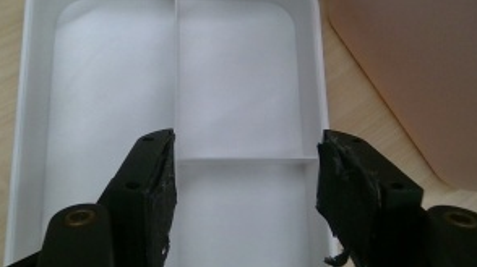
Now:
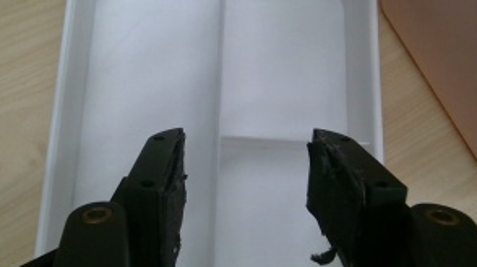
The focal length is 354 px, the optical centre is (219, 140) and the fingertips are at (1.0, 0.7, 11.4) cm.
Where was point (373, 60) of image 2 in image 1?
[319, 76]
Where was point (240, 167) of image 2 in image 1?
[202, 187]
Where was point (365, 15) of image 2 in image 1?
[310, 33]
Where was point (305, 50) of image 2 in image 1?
[258, 70]
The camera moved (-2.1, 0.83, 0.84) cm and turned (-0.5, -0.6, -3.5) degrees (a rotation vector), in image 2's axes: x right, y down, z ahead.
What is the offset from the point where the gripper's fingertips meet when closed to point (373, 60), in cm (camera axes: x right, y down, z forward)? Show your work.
In image 1: (319, 76)
Lens distortion: small
With the camera's turn undone = (319, 76) rotated by (0.5, 0.6, 3.5) degrees = (327, 79)
Parallax in x = 327 - 373 = -46 px
Pixels from centre = 327 - 219 = 108 px
Depth = (focal length · move right - pixels from centre · move ahead) / parallax = (354 · (-2.1) - 108 · 0.84) / (-46) = (-743.4 - 90.72) / (-46) = -834.12 / (-46) = 18.1 cm
Right of the camera ≈ 8.0 cm
Down from the camera ≈ -4.2 cm
Offset = (right, down, depth) - fingertips = (8.0, -4.2, 18.1) - (1.0, 0.7, 11.4) = (7.0, -4.9, 6.7) cm
Between the fingers? no
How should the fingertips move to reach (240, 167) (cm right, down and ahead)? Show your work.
In image 1: (202, 187)
Lens distortion: small
With the camera's turn undone = (202, 187) rotated by (0.5, 0.6, 3.5) degrees = (203, 183)
Parallax in x = 203 - 240 = -37 px
Pixels from centre = 203 - 219 = -16 px
Depth = (focal length · move right - pixels from centre · move ahead) / parallax = (354 · (-2.1) - (-16) · 0.84) / (-37) = (-743.4 - (-13.44)) / (-37) = -729.96 / (-37) = 19.7 cm
Right of the camera = (x - centre x) · depth / focal length = (240 - 219) · 19.7 / 354 = 1.2 cm
Down from the camera = (y - centre y) · depth / focal length = (167 - 140) · 19.7 / 354 = 1.5 cm
Offset = (right, down, depth) - fingertips = (1.2, 1.5, 19.7) - (1.0, 0.7, 11.4) = (0.2, 0.8, 8.3) cm
Between the fingers? no
